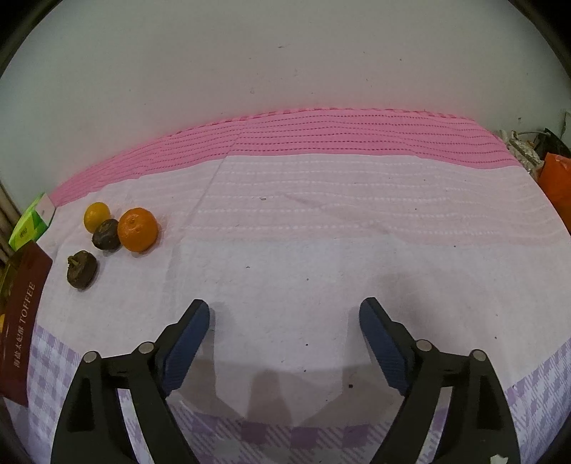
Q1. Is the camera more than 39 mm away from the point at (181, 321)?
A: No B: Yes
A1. B

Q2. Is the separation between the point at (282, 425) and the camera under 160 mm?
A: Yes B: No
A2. A

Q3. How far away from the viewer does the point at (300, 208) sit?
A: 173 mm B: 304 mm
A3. A

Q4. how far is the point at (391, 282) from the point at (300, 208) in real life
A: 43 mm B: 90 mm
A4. B

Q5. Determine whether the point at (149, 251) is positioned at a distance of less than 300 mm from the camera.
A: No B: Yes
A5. B

